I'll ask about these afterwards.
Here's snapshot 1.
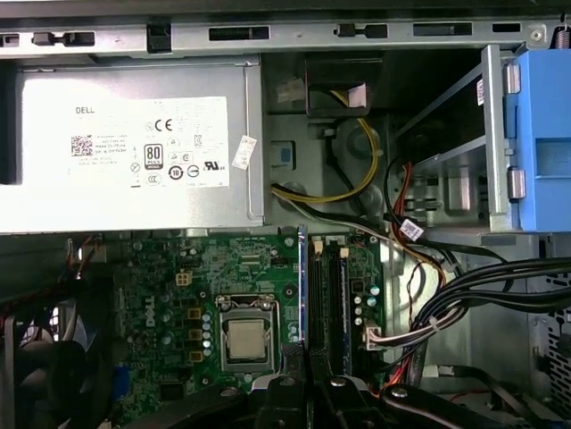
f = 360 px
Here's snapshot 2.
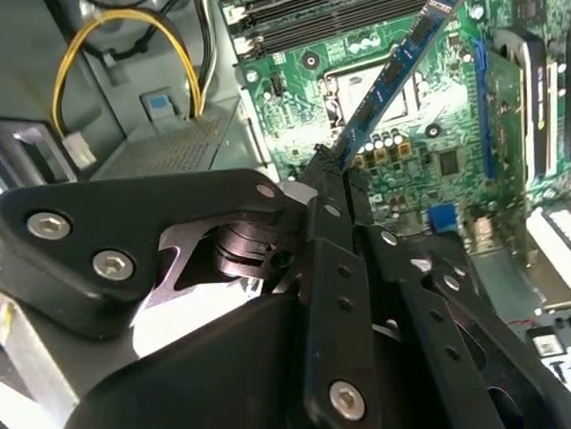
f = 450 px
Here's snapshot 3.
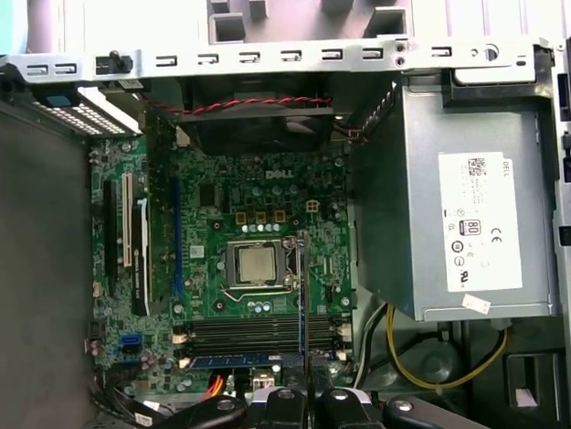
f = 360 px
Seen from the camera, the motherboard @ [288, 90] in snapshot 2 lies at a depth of 0.32m.
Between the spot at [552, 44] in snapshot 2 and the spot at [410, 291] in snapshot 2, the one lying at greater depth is the spot at [552, 44] in snapshot 2.
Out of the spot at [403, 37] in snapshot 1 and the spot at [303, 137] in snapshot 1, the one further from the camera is the spot at [303, 137] in snapshot 1.
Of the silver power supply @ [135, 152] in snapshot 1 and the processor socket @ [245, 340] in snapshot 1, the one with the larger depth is the processor socket.
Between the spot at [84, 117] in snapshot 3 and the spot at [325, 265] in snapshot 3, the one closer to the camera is the spot at [84, 117] in snapshot 3.
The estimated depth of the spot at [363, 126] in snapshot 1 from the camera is 0.26m.
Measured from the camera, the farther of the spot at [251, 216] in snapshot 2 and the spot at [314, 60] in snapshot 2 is the spot at [314, 60] in snapshot 2.
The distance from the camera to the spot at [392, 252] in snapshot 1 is 0.31m.
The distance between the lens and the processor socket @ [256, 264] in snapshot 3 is 0.34m.
